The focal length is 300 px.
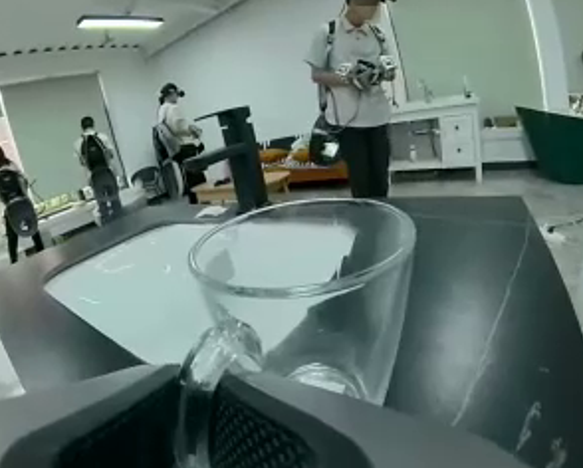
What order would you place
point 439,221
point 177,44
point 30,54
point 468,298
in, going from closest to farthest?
1. point 468,298
2. point 439,221
3. point 30,54
4. point 177,44

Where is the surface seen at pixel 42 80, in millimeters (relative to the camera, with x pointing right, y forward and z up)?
(-3636, 3176, 2420)

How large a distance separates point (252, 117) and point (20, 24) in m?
3.408

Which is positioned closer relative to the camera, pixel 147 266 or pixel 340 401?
pixel 340 401

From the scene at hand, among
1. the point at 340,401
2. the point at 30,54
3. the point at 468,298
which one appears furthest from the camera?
the point at 30,54

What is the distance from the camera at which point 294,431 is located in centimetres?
7.2

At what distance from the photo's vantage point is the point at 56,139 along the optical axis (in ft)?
11.610

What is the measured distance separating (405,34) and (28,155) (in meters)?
5.340

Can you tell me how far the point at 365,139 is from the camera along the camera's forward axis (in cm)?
187.5

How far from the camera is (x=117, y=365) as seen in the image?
209 mm

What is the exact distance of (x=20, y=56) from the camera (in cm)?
271.5

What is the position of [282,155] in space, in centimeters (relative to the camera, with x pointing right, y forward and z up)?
(-9.3, 390.3, 102.2)

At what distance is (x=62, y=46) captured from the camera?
10.222 ft

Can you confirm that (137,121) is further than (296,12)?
Yes

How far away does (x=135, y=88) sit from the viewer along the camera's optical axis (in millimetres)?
4496

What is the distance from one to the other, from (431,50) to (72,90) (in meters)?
5.090

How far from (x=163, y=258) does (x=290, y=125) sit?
13.278ft

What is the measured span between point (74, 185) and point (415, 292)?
16.931ft

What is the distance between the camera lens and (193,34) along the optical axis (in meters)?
4.039

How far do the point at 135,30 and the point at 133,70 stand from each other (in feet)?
2.950

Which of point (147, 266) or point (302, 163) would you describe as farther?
point (302, 163)

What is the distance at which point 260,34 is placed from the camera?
12.186 feet

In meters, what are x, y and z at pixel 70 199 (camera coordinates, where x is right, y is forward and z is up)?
(-3.489, 3.890, 0.556)
